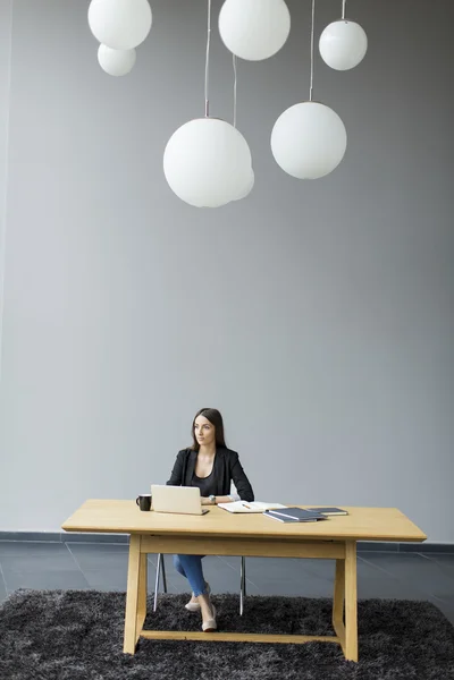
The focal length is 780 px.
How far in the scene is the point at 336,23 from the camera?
10.4ft

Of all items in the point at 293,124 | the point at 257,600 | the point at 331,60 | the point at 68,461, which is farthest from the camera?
the point at 68,461

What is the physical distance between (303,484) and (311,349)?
1.12m

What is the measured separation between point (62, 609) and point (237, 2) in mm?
3344

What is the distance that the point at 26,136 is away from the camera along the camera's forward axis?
6.52 m

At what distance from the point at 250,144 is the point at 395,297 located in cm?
179

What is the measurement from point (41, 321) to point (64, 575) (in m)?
2.14

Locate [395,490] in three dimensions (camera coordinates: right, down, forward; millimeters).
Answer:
(1398, 1248, 6457)

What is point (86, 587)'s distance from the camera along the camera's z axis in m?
4.97

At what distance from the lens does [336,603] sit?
4.29m

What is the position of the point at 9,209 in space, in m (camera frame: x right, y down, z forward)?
(-1.81, -1.09, 6.49)

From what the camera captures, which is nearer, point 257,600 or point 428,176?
point 257,600

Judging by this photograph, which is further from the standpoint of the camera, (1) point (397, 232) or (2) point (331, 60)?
(1) point (397, 232)

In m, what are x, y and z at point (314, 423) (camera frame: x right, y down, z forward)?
(0.73, 0.69, 6.46)

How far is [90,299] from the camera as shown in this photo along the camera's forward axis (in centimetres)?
646

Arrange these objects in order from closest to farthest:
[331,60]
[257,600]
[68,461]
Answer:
[331,60], [257,600], [68,461]

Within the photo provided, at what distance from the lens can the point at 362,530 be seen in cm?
365

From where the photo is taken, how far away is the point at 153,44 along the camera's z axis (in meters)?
6.61

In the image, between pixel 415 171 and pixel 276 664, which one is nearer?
pixel 276 664

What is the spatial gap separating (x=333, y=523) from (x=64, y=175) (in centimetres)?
399

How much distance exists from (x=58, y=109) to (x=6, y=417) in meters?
2.61

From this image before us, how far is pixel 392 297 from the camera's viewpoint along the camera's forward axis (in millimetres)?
6523

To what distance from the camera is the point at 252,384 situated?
6465mm
